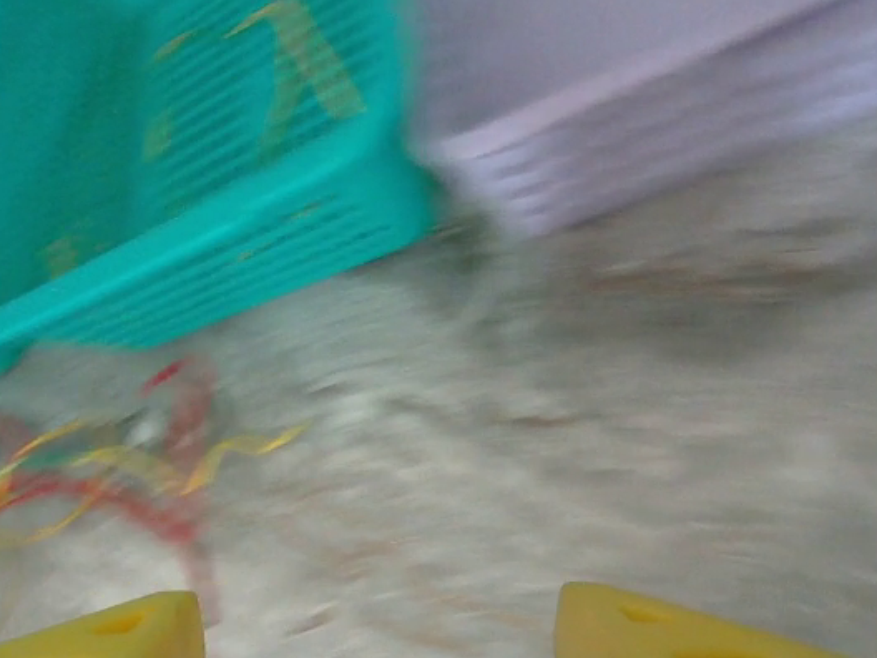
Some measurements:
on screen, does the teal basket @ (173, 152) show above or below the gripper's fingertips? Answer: above
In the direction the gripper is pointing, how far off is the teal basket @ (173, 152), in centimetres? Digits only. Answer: 36.7
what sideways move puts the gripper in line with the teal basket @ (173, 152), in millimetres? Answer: left 128
